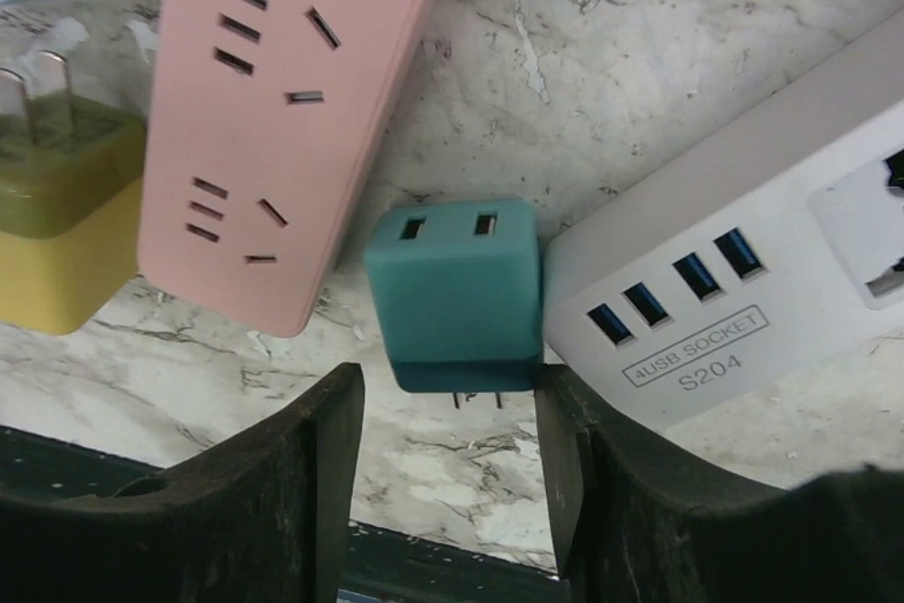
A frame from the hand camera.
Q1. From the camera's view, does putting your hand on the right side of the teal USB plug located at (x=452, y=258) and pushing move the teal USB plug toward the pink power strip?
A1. yes

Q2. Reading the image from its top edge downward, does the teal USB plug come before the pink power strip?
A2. no

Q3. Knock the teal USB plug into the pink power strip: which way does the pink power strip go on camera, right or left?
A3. left

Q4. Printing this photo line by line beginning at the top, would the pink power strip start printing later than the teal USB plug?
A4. no

